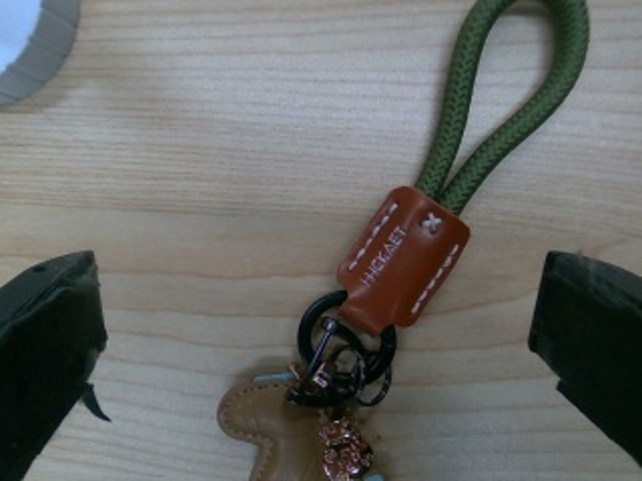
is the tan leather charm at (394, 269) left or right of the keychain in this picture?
right
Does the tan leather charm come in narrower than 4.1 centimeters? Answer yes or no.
yes
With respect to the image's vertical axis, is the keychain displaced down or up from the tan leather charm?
down
